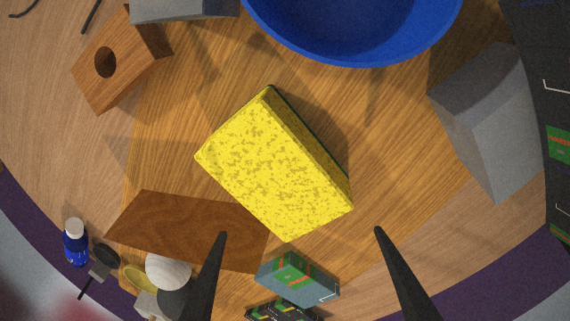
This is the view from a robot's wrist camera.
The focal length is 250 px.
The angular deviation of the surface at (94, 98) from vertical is 90°.
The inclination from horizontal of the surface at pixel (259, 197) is 0°.
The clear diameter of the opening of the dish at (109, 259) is 5.1cm.
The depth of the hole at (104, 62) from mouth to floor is 2.4cm.
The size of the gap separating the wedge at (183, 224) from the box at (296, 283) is 3.6cm.
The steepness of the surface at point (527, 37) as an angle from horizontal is 72°.
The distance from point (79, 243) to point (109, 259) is 7.1cm.
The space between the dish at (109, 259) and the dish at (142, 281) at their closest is 1.2cm.
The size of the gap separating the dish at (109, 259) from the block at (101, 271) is 2.1cm.
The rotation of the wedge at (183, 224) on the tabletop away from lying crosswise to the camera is 3°.
